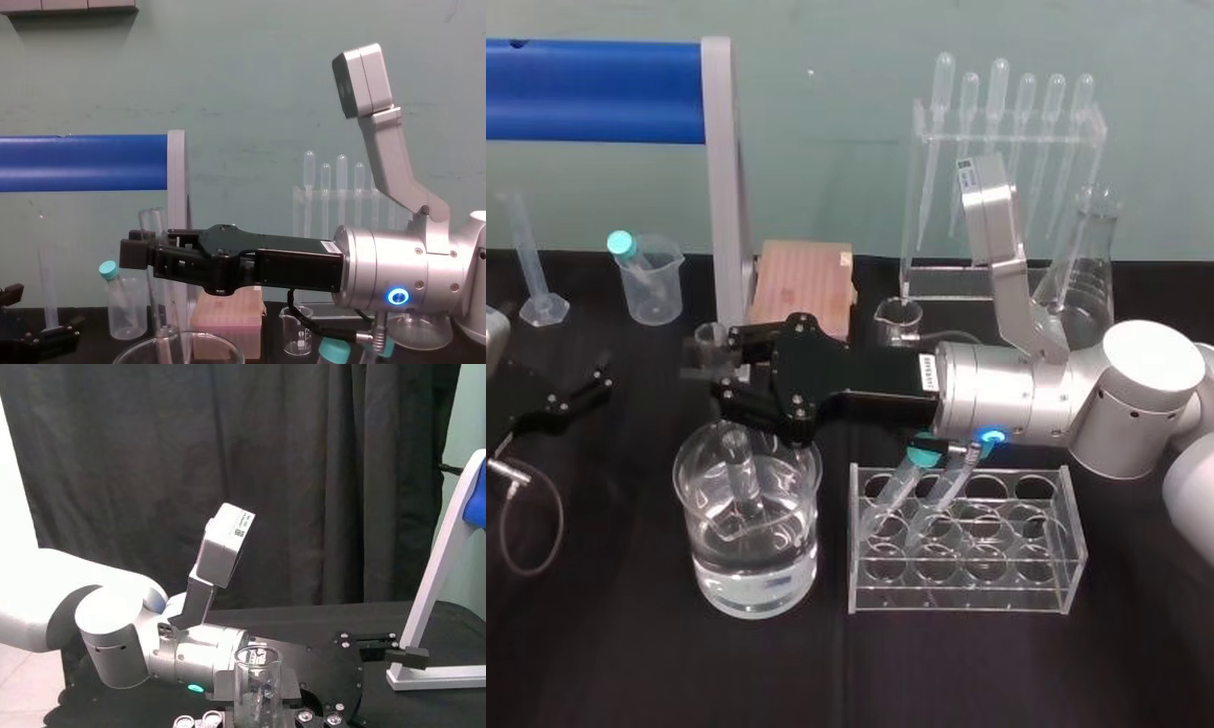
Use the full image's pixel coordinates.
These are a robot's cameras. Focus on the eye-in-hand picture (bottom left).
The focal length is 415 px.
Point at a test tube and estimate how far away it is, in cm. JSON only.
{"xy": [257, 696], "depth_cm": 14.6}
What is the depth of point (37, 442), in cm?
121.4
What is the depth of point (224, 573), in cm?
26.9
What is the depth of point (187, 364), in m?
1.098
